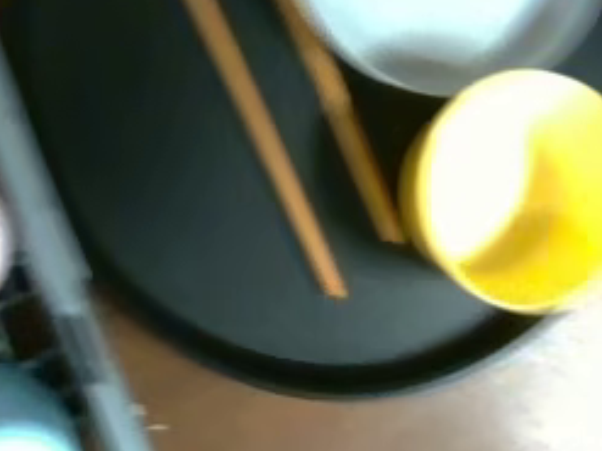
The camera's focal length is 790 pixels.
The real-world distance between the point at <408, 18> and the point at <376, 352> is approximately 180 millimetres.
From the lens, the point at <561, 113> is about 439 millimetres away.
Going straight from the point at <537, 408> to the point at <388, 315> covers 113 millimetres.
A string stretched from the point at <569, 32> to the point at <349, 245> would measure 167 millimetres.
